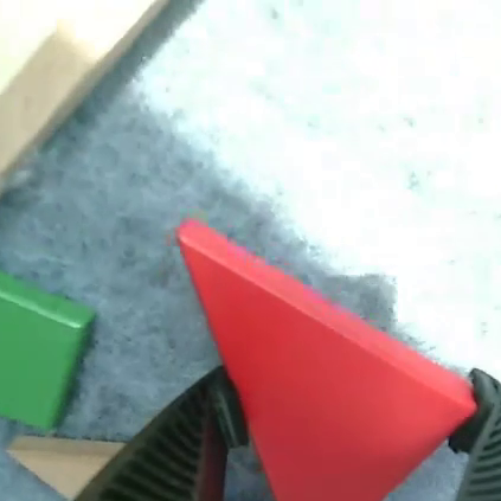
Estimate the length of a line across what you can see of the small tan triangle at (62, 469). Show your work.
Actual size: about 1.5 cm
Edges: (61, 495), (65, 439)
Size in the image = sqrt((65 - 61)^2 + (495 - 439)^2) = 56 px
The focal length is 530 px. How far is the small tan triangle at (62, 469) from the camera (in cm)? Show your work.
Depth = focal length * actual size / size in the image = 530 * 1.5 / 56 = 14.2 cm
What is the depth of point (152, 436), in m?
0.10
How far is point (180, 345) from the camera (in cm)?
13.6
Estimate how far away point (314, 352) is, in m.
0.11
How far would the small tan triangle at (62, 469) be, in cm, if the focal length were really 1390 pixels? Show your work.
Depth = focal length * actual size / size in the image = 1390 * 1.5 / 56 = 37.2 cm
